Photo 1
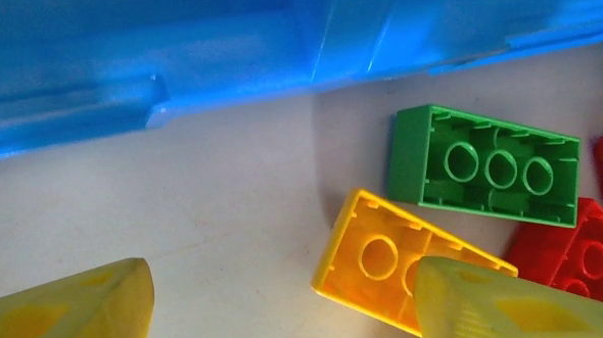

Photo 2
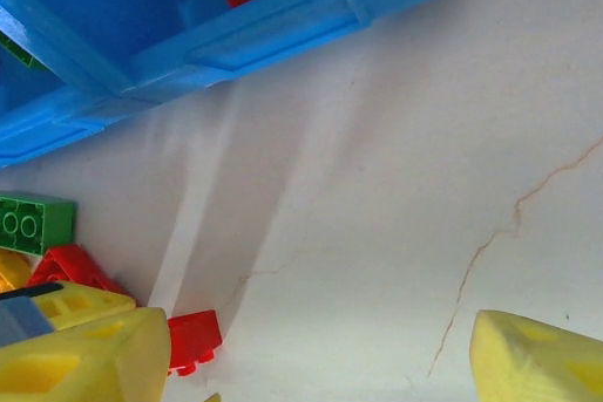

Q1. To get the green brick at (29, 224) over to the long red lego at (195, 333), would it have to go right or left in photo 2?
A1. Right.

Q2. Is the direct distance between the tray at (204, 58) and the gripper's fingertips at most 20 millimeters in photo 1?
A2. No.

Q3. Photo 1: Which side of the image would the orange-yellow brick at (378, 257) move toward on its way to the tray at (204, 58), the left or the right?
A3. Left.

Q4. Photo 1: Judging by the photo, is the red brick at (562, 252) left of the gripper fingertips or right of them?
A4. Right.

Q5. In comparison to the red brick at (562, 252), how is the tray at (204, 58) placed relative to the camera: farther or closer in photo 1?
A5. Closer.

